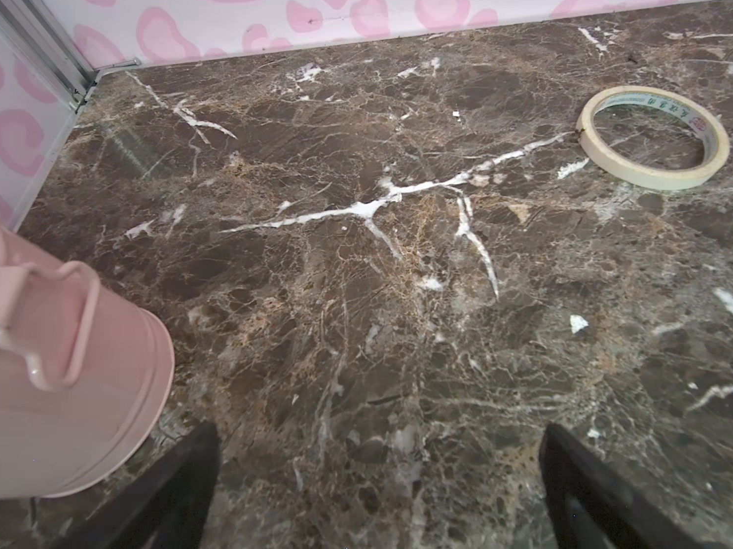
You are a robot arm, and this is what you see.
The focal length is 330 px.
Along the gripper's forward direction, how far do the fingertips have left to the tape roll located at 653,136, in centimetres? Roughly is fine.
The tape roll located at 653,136 is 19 centimetres ahead.

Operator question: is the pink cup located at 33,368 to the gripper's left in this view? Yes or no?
yes

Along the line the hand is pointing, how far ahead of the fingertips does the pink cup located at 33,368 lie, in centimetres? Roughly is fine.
Still 2 centimetres.

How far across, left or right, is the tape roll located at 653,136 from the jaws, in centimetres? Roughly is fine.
Roughly 20 centimetres right.

